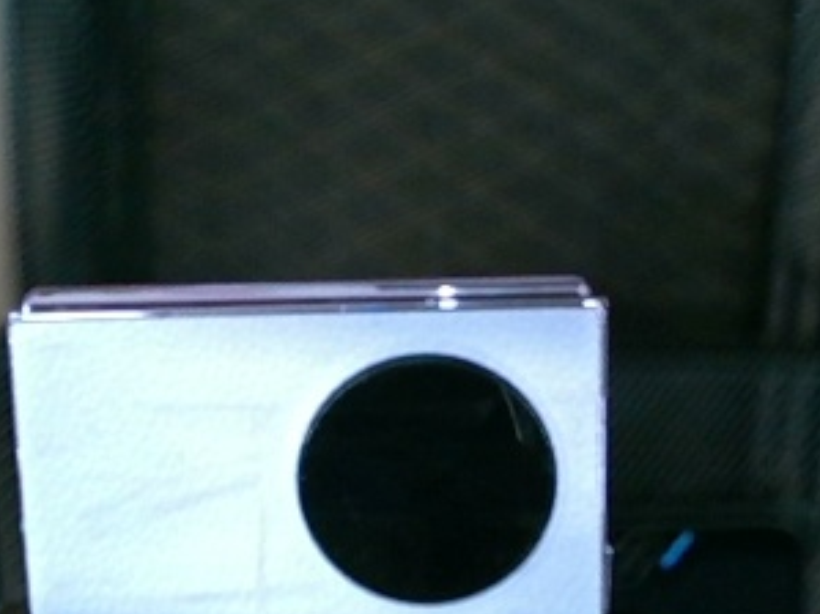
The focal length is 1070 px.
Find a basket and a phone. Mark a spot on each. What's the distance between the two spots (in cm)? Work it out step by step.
Basket: pixel (484, 15), depth: about 38.5 cm
Phone: pixel (311, 505), depth: about 13.7 cm
Gap across the image: about 12.8 cm
Depth gap = 38.5 - 13.7 = 24.8 cm
Distance = sqrt(gap across the image^2 + depth gap^2) = sqrt(12.8^2 + 24.8^2) = 27.9 cm
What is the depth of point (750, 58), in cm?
39.0
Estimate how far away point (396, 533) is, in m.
0.138
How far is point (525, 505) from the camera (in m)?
0.137
